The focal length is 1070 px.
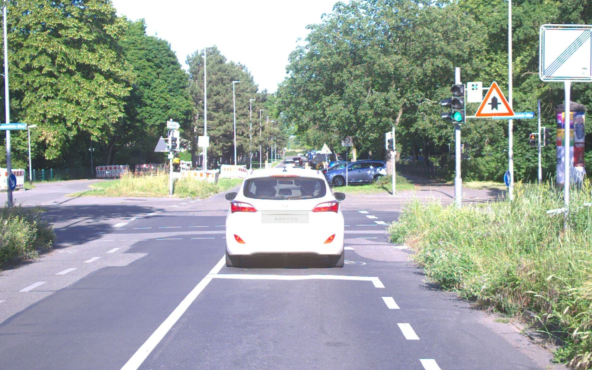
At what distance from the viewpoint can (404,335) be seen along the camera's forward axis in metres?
9.98

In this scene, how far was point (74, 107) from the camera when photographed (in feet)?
259

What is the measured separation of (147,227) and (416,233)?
826 centimetres

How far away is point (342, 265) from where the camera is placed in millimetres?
15547

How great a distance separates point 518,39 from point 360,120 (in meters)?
12.7

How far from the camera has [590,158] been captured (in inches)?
2063

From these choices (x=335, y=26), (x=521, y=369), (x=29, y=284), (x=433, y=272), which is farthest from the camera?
(x=335, y=26)

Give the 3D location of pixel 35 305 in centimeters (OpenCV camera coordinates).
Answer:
(-295, 135, 1204)

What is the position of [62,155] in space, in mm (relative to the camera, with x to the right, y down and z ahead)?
(-16950, -2152, 77394)

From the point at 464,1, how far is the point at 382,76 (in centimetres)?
666

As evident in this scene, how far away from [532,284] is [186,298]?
406 centimetres

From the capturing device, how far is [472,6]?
6610cm

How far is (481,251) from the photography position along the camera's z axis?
43.8 feet

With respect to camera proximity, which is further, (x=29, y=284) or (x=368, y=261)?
(x=368, y=261)

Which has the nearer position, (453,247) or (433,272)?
(433,272)

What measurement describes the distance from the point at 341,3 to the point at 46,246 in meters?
41.8

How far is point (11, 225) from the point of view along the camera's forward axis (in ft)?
57.2

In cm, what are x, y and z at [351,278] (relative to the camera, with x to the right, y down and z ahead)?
(77, 128, 1477)

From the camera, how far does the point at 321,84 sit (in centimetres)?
5715

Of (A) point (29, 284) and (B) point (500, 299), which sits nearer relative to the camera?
(B) point (500, 299)

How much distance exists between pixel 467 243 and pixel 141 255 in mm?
6478

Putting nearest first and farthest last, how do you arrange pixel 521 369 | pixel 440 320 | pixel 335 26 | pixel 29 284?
pixel 521 369 → pixel 440 320 → pixel 29 284 → pixel 335 26

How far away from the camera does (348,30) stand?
58.1 meters
